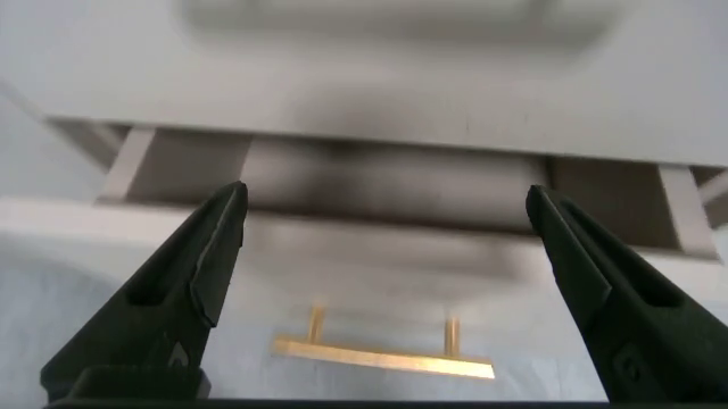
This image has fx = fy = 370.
In this image, which is closer: pixel x=243, y=389 or pixel x=258, y=59? Pixel x=258, y=59.
If I'm looking through this camera, how far away is pixel x=234, y=69, in cm? 17.1 cm.
Range to pixel x=226, y=30, in cm? 15.4 cm.
I want to know how far pixel x=160, y=19 is from the camera. (in cm) 15.4 cm.
Calculate the distance from pixel x=258, y=59 to pixel x=471, y=92. (in cm) 9.8 cm.
Distance from camera to pixel x=267, y=368: does it exceed 120 cm? No.
Camera distance of pixel x=471, y=92, in cm? 17.1 cm.
In the actual world, pixel x=226, y=30 is how far from pixel x=160, y=19, in cm? 2.8 cm.
